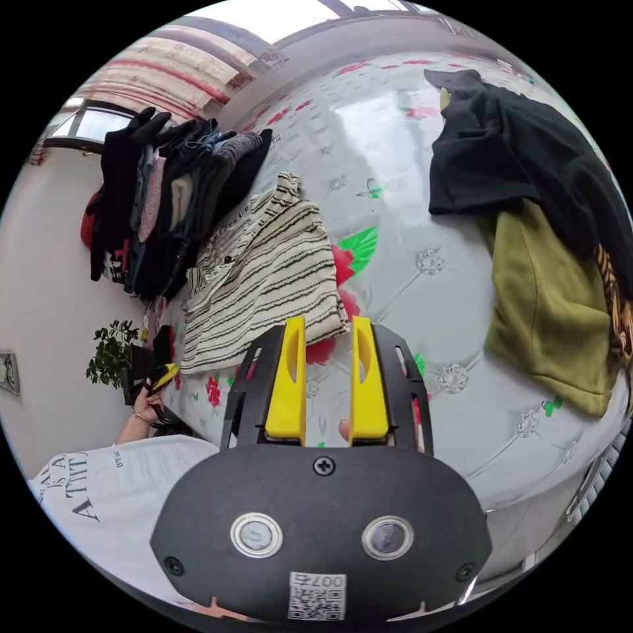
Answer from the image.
Point (373,250) and point (219,216): which one is nearer to the camera? Weighing point (373,250) against point (219,216) for camera distance, the nearer is point (373,250).
Which is the more distant of point (225,192) and point (163,277)? Ranking point (225,192) and point (163,277) by depth, the farther comes out as point (163,277).
Work out whether point (165,307) or point (445,260) is the more distant one. Given point (165,307) and point (445,260), the farther one from the lens is point (165,307).
Give the 3D distance separating point (445,260) and point (163,277). In m, please. Roughly is fine. The real-world distance between point (445,260) and point (163,277) is approximately 0.88 m.
